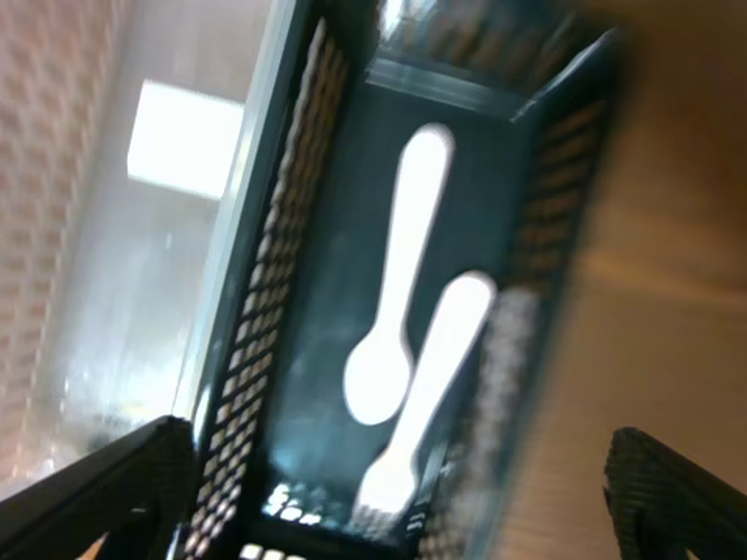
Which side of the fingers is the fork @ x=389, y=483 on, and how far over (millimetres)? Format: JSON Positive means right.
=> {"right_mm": -5}
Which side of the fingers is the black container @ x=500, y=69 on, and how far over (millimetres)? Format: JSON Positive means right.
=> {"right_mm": 47}
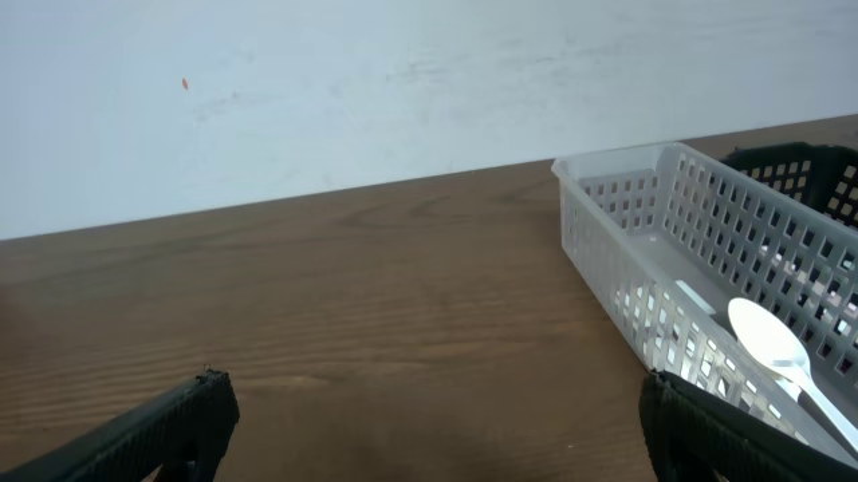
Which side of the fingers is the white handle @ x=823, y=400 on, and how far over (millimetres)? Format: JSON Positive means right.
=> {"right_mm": 229}
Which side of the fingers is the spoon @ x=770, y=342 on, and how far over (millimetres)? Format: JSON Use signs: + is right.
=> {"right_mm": 217}
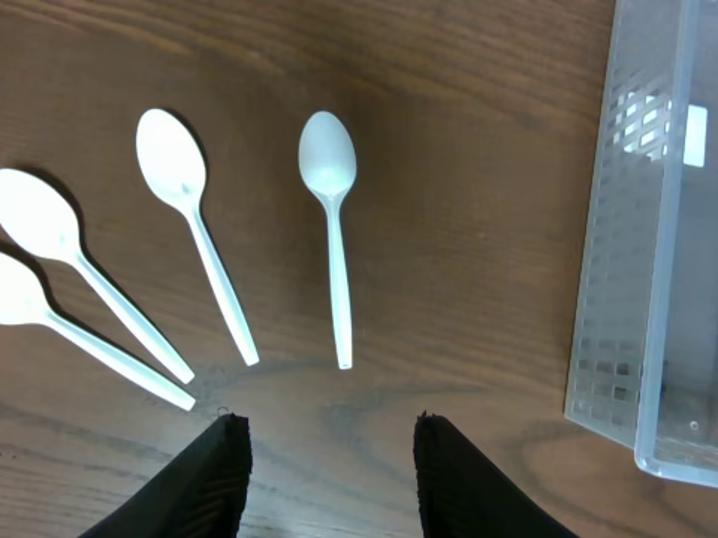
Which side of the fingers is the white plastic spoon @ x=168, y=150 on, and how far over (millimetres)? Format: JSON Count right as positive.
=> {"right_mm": -100}
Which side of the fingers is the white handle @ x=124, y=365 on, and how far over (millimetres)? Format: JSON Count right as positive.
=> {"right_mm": -122}
